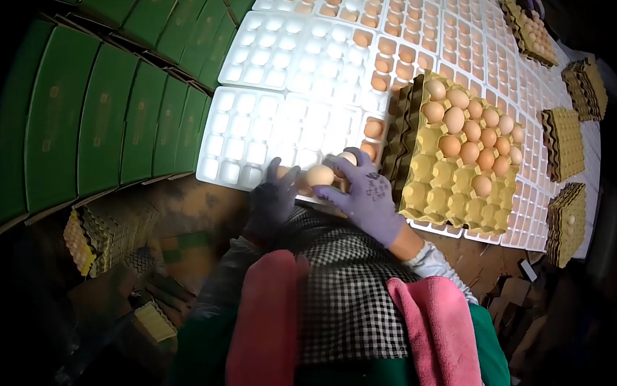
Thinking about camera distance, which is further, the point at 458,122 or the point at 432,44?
the point at 432,44

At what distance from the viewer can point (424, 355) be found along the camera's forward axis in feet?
0.501

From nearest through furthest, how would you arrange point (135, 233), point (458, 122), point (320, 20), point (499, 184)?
point (458, 122)
point (499, 184)
point (320, 20)
point (135, 233)

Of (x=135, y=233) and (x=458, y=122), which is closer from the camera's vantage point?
(x=458, y=122)

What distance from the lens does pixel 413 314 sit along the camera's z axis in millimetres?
195

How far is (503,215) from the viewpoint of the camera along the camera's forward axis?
1.202 feet

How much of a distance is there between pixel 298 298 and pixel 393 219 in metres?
0.173

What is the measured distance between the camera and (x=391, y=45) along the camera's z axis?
1.598 feet

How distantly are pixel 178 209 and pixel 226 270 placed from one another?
131.4 cm

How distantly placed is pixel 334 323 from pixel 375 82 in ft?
1.762

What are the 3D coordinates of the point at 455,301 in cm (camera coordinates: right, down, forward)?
(16.6, 12.6, 19.6)

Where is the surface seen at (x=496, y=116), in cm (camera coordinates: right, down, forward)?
(37.6, -15.8, 31.9)

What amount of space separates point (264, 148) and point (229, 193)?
2.978 feet

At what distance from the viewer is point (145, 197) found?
4.313 feet

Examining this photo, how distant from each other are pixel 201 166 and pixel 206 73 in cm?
22.8

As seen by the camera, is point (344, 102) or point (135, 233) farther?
point (135, 233)

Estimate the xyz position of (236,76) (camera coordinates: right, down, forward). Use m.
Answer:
(-0.186, -0.289, 0.493)

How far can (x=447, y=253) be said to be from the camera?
1.452m

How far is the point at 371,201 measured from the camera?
0.311 metres

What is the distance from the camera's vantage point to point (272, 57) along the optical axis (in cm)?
49.1

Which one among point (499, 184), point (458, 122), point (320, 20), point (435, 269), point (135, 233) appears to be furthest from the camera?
point (135, 233)

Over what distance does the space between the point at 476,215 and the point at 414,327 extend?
31.2cm

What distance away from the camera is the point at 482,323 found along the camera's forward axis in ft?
0.688
